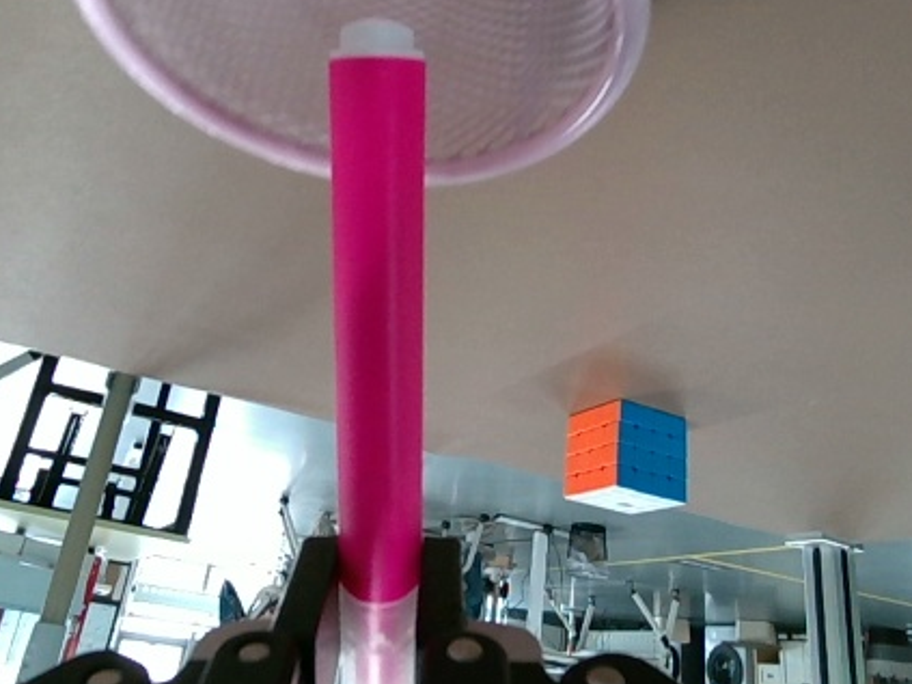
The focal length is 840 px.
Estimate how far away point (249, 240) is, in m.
0.410
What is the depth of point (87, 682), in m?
0.108
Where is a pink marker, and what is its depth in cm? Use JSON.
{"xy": [378, 391], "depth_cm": 13.2}
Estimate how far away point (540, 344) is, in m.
0.490
